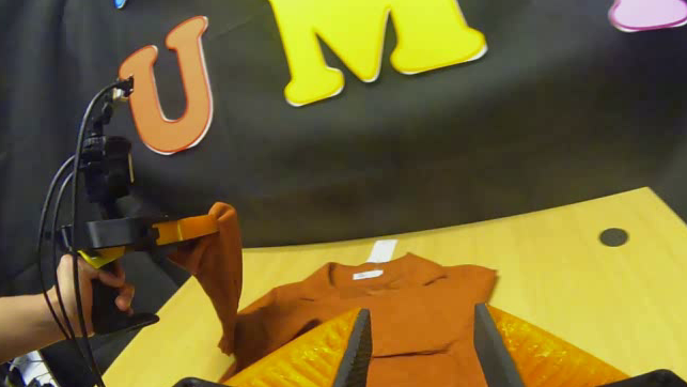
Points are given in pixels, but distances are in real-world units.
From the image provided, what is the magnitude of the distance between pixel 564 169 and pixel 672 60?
13.18 inches

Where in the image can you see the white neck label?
(367, 274)

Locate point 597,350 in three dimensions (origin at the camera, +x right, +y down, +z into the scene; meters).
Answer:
(0.290, 0.229, 0.291)

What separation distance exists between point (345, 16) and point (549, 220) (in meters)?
0.578

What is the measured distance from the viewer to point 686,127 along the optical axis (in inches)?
16.10

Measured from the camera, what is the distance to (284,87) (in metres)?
0.606

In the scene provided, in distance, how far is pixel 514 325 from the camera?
114mm

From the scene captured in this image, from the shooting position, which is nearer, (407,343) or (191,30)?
(407,343)

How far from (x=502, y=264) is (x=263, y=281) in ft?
1.689

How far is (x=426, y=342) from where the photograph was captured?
0.406 m

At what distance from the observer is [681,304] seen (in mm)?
267

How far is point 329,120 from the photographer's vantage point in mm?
604

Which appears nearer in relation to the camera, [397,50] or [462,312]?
[462,312]

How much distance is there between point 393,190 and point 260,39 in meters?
0.423

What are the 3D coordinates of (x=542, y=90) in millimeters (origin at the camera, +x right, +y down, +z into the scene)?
(319, -192, 468)

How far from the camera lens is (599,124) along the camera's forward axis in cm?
47.1

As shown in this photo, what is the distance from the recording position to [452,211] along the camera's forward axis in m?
0.667

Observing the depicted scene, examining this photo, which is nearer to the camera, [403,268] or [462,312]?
[462,312]
